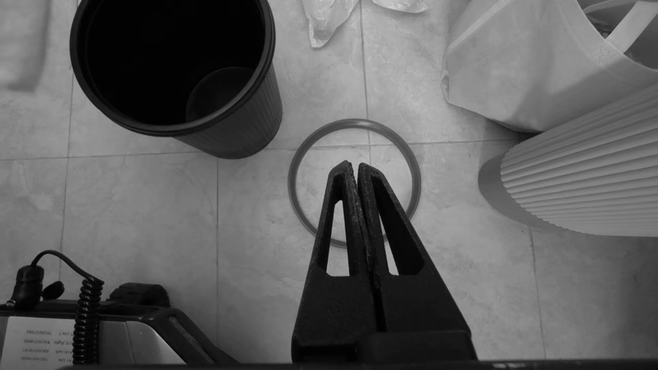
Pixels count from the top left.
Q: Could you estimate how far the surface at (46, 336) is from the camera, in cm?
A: 37.5 cm
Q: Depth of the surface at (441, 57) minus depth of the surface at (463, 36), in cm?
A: 9.5 cm
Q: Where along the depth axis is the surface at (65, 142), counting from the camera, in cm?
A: 65.6 cm
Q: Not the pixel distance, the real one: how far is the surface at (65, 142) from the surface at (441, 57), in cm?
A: 77.6 cm
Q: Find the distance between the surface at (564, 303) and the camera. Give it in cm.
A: 61.4 cm
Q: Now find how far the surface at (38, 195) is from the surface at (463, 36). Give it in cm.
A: 85.5 cm
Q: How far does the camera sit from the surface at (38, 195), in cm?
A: 64.4 cm
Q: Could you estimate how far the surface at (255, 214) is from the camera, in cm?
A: 63.9 cm
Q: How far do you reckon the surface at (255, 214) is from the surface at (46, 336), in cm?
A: 34.1 cm
